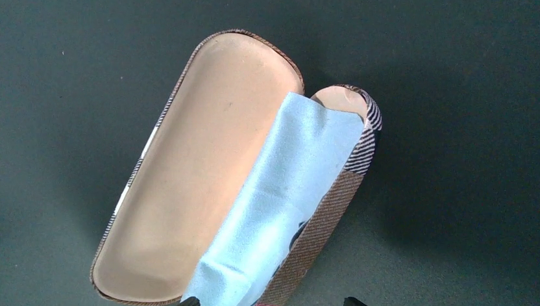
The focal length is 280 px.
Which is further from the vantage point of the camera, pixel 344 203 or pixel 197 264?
pixel 197 264

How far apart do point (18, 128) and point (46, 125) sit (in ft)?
0.150

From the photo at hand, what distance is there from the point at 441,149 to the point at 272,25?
4.49 inches

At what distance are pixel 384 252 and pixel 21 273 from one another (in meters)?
0.318

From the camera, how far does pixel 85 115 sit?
23.2 cm

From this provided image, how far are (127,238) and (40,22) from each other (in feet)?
0.826

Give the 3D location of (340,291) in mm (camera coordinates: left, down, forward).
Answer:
(-38, 73, 149)

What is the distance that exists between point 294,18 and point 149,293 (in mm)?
180

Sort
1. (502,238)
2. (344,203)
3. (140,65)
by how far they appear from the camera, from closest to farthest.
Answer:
(344,203)
(502,238)
(140,65)

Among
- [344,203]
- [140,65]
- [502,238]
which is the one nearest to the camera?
[344,203]

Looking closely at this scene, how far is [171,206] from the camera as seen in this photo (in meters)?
0.145

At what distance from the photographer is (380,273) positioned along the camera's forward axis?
0.465 feet

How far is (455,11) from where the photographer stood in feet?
0.433

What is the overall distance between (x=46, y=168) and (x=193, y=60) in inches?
8.48

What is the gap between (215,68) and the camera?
128 millimetres

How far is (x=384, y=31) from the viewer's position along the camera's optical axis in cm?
14.4

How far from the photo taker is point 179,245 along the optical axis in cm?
15.7

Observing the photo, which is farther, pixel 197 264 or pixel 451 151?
pixel 197 264

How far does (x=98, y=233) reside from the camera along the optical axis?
0.221 metres

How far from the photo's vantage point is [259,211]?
14.3 centimetres

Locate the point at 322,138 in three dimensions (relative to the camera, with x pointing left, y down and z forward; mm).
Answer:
(-25, -7, 136)

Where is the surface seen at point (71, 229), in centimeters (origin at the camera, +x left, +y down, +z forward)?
(16.6, 6.4, 23.3)
